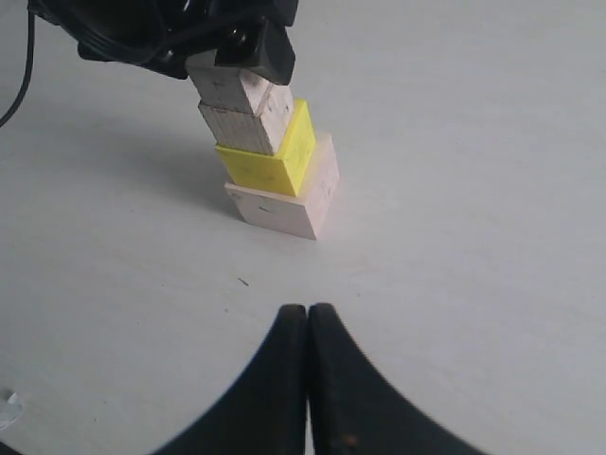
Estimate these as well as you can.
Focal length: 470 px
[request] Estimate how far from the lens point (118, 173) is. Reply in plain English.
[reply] Approximately 56.5 cm.
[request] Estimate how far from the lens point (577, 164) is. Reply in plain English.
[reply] Approximately 45.8 cm.
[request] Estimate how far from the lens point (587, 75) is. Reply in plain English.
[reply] Approximately 50.3 cm.
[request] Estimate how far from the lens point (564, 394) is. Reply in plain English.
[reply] Approximately 37.2 cm.
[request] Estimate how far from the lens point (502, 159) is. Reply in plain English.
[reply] Approximately 47.6 cm.
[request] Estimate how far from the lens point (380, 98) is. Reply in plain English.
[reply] Approximately 54.1 cm.
